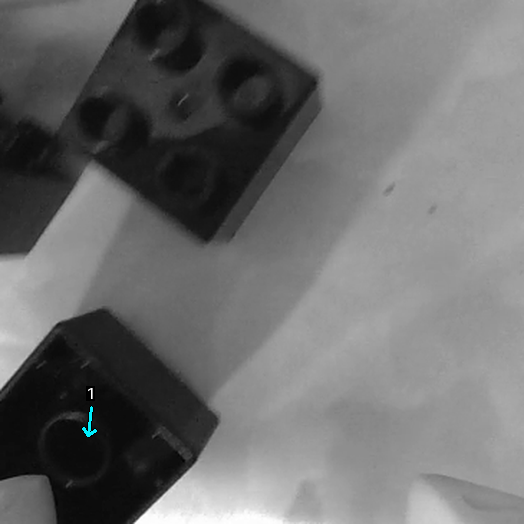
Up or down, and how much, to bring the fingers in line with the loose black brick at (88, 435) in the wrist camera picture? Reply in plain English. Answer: 0.8 centimetres up.
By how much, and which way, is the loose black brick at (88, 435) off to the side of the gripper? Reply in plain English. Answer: Something like 2.4 centimetres to the left.
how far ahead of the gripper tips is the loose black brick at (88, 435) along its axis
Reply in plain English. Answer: 0.7 centimetres or so.
